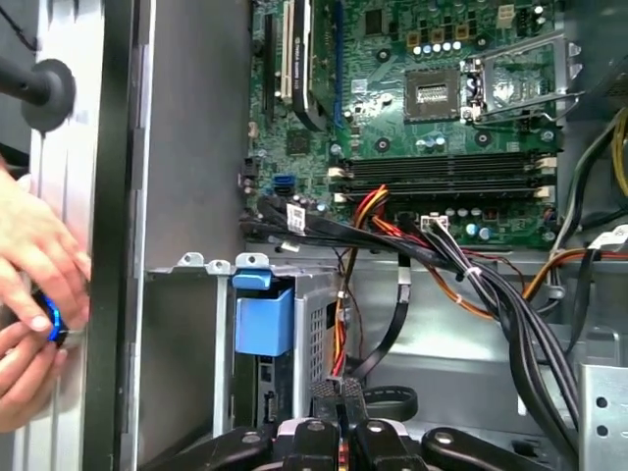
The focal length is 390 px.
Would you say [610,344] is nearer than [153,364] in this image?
Yes

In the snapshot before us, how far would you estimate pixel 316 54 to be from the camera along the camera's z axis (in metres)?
0.27

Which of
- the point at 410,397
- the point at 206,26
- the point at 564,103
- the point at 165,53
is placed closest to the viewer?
the point at 410,397

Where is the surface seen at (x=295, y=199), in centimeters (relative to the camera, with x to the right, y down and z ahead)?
(-1.3, -3.3, 32.2)

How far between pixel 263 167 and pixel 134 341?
194 mm

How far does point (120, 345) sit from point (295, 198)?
0.18 m

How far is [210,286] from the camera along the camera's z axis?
30.0 centimetres

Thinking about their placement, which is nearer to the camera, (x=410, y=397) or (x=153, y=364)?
(x=410, y=397)

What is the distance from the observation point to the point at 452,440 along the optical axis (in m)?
0.10

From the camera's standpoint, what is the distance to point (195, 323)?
0.28 meters

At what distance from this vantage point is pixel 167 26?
0.23m

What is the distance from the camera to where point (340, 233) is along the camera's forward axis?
24.7 centimetres

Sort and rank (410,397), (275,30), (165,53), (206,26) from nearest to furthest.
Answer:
(410,397) < (165,53) < (206,26) < (275,30)

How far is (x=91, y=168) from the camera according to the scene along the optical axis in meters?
0.42

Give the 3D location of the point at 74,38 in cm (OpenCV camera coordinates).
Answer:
(-27.3, -23.0, 44.1)

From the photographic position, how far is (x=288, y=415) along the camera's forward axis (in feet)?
0.62

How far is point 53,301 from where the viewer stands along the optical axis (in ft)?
1.24

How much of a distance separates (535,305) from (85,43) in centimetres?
51.7

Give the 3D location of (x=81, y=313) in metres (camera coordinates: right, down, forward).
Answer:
(-0.238, 0.076, 0.400)

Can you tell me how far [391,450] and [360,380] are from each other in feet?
0.59

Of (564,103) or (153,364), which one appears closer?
(153,364)

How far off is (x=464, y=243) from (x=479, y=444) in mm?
206

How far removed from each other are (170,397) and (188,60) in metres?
0.22
